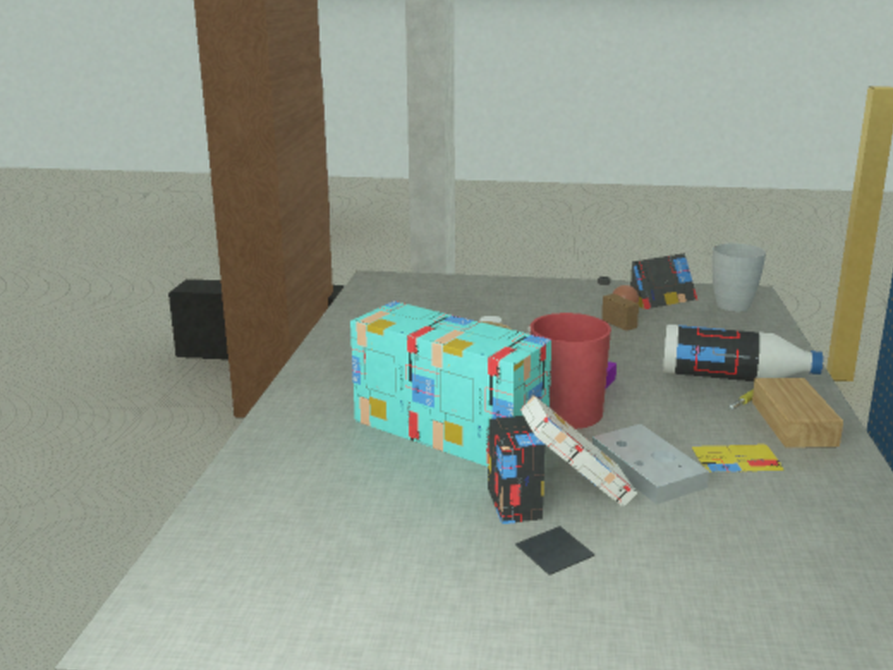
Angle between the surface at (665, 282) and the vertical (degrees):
31
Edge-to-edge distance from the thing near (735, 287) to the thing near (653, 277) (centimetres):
3.1
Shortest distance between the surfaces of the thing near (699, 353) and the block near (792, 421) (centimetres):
3.1
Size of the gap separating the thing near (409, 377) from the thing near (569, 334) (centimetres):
3.4
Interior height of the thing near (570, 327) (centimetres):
10.3
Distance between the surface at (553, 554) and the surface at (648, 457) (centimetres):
17.7
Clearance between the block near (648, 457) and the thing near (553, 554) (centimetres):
10.5
